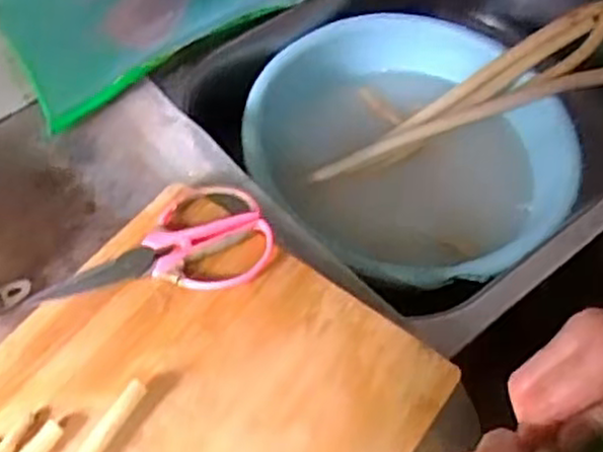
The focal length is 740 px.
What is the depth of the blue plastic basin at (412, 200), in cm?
76.4
